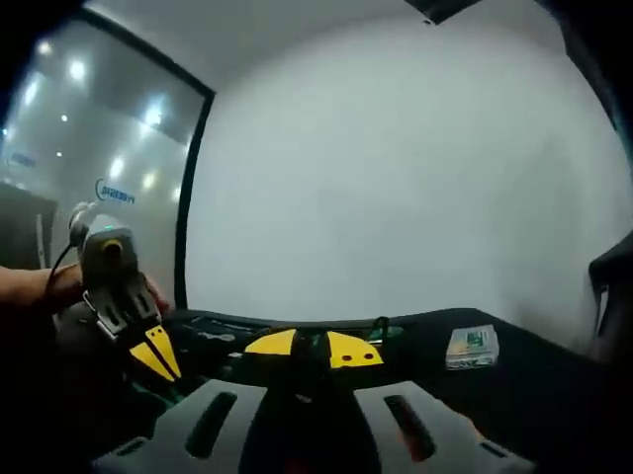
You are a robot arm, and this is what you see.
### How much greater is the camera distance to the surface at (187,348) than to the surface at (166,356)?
113 mm

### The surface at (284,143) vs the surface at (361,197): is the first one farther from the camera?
Yes

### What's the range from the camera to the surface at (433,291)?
527 mm

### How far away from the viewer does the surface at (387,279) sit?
588 mm

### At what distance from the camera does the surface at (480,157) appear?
504 mm

